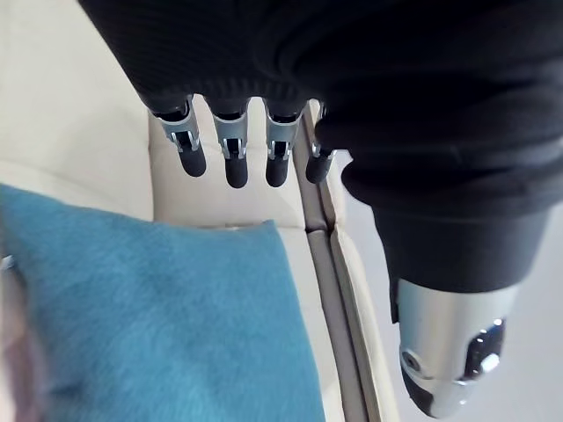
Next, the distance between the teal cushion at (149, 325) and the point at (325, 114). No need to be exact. roughly 17 centimetres
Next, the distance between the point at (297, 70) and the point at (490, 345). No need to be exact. roughly 11 centimetres
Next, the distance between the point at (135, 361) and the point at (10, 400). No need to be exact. roughly 8 centimetres
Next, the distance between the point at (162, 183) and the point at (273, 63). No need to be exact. roughly 52 centimetres
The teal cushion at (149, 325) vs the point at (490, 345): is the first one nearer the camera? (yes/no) no
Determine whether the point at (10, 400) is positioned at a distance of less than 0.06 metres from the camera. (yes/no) no
